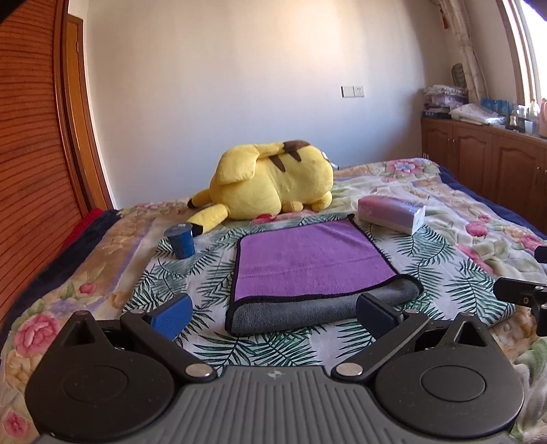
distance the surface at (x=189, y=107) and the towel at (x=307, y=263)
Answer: ~1527 millimeters
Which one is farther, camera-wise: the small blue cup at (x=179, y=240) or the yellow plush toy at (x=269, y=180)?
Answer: the yellow plush toy
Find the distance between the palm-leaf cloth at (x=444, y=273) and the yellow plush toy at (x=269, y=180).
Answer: ~531 millimeters
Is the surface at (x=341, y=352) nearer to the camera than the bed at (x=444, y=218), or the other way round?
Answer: the surface at (x=341, y=352)
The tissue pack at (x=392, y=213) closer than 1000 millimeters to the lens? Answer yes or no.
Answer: yes
